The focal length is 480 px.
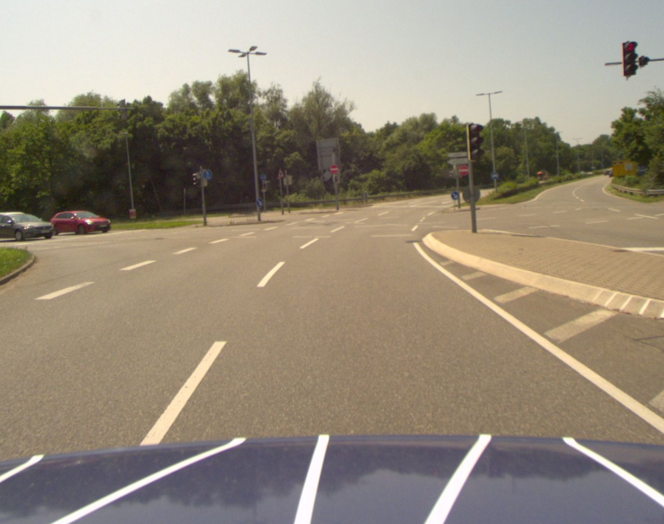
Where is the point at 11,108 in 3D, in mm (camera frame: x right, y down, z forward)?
(-12160, -5816, 17210)

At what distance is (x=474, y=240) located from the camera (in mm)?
13386

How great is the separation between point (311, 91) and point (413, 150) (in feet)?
63.7

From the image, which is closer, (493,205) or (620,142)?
(493,205)

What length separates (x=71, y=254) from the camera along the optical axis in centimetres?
1505

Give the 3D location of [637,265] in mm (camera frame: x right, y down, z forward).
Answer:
(5410, 19, 8653)

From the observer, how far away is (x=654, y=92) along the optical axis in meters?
35.3

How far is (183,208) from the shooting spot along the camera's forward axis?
55.1m

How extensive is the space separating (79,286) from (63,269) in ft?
10.0

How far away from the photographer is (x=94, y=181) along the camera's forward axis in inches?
2046

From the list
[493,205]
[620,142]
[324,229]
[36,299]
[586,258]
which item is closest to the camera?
[36,299]

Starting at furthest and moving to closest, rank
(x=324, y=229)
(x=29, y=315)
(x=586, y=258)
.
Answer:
(x=324, y=229) → (x=586, y=258) → (x=29, y=315)

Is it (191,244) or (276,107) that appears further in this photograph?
(276,107)

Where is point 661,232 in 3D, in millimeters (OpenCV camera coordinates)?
(9966, -954, 14672)

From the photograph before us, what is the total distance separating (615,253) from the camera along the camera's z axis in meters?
10.4

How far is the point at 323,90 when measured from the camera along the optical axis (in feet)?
233

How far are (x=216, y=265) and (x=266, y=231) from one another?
1032 centimetres

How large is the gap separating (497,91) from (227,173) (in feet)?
93.3

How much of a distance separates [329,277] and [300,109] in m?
59.9

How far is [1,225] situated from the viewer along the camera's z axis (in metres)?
25.4

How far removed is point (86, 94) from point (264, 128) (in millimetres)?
28883

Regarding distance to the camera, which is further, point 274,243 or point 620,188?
point 620,188

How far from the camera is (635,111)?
163 feet
